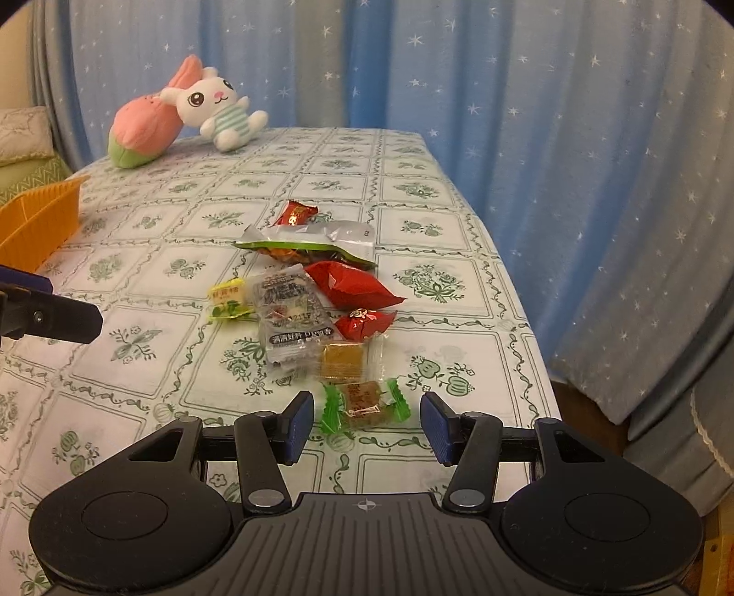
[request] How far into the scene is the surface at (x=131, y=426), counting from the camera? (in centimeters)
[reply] about 15.2 centimeters
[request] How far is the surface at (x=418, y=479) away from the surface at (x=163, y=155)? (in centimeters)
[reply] about 70.5 centimeters
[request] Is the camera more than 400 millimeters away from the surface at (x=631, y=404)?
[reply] yes
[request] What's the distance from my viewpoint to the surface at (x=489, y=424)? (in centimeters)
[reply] about 8.7 centimeters
